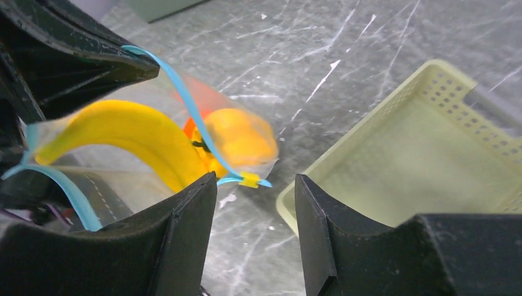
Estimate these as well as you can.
In order to align with the banana at pixel (108, 115), should the arm translate left or right? left
How far should I advance the hand so its fingertips are level with the banana at pixel (108, 115)? Measure in millimetres. 59 millimetres
